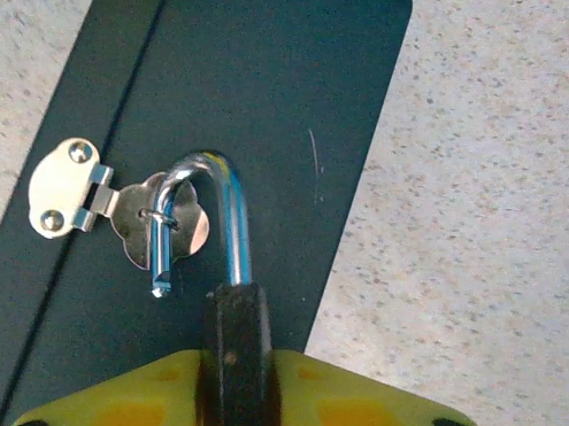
Query: The distance from the gripper fingertips to the padlock at (235, 237) is what? Tell me briefly.
Result: My estimate: 2.9 cm.
Query: The distance from the gripper fingertips to the box at (286, 53) is what? Tell me briefly.
Result: My estimate: 7.6 cm.
